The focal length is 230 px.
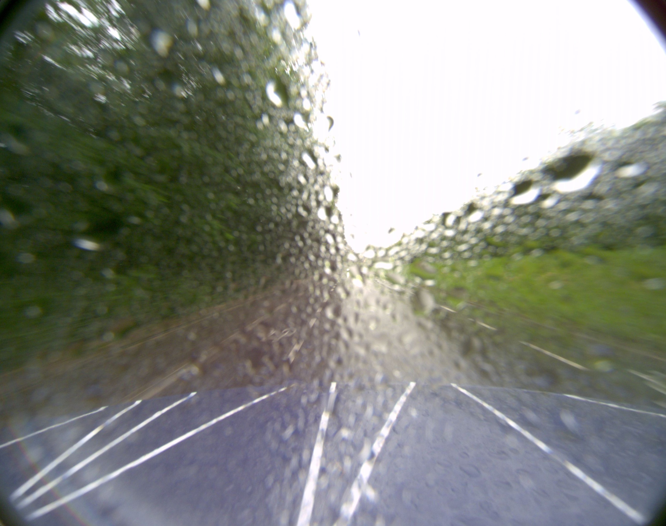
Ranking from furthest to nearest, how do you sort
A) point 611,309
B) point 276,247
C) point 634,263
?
point 276,247, point 634,263, point 611,309

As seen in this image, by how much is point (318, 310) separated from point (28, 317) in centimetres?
645

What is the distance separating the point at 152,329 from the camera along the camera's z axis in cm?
546

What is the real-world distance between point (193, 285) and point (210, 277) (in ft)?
2.36

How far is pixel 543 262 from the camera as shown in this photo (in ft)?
28.3

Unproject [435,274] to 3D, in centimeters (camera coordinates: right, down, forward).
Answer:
(705, 60, 1627)

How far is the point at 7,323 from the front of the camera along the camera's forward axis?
3.14m

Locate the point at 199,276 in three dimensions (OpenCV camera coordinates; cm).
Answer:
(-418, 35, 723)

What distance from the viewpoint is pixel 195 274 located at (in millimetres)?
7138

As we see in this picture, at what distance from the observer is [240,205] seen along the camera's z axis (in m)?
6.02

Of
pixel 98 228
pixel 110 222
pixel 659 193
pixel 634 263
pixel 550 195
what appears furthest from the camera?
pixel 550 195

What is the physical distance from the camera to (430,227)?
21.3m

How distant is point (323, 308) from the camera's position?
891cm

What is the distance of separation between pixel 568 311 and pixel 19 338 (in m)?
10.1

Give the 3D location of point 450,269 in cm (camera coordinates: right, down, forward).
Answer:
(770, 25, 1546)

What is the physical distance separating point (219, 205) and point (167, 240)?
7.36 ft

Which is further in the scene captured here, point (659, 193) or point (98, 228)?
point (659, 193)

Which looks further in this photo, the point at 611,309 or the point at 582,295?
the point at 582,295

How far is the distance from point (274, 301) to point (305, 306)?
1392mm

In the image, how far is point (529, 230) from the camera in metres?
10.5

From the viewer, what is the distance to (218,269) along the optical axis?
798 cm

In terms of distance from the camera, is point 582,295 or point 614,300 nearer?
point 614,300

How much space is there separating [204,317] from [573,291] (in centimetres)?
1006
